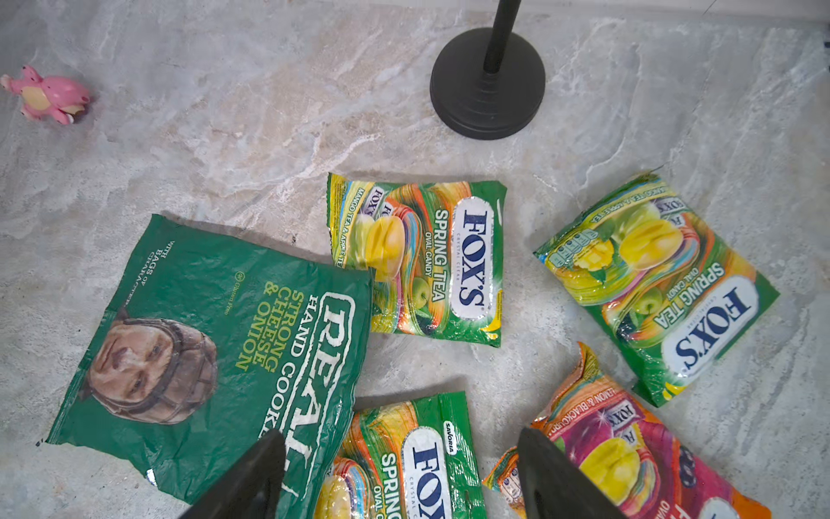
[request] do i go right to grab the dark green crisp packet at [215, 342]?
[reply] no
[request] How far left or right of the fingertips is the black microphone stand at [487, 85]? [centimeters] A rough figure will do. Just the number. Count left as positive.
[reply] -8
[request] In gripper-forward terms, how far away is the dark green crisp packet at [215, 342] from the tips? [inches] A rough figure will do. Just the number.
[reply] 5
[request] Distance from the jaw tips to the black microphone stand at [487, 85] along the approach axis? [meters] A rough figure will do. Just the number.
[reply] 0.27
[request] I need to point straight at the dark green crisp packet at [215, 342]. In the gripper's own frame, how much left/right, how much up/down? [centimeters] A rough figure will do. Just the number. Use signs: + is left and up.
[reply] 16, -7
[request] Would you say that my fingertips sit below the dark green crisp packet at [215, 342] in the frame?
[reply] yes
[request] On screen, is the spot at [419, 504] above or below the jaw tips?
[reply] below
